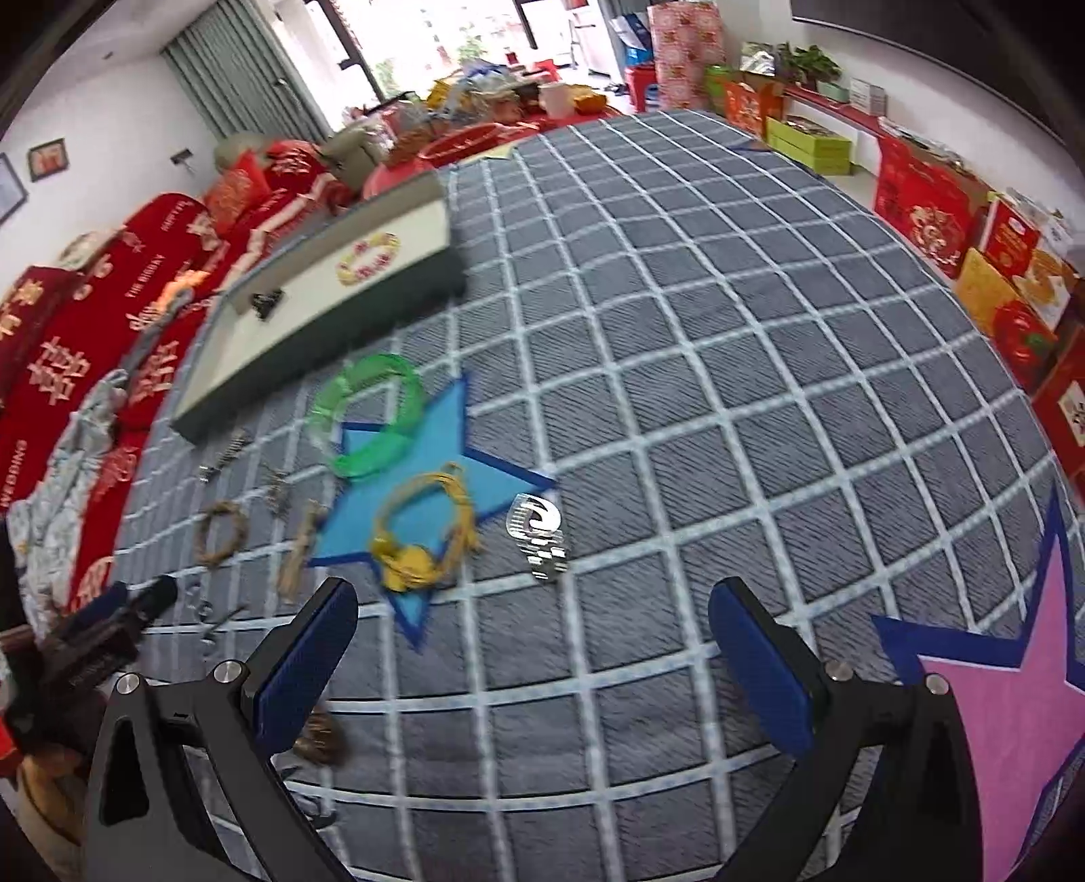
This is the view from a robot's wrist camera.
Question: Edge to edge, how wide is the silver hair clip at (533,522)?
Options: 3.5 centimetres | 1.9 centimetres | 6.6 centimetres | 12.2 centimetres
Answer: 1.9 centimetres

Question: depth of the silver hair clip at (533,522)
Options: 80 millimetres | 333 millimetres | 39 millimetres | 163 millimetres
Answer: 163 millimetres

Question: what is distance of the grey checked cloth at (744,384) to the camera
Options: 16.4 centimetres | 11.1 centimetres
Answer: 16.4 centimetres

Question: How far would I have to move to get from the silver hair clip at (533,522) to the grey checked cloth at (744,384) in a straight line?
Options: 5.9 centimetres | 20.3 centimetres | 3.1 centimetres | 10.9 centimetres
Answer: 10.9 centimetres

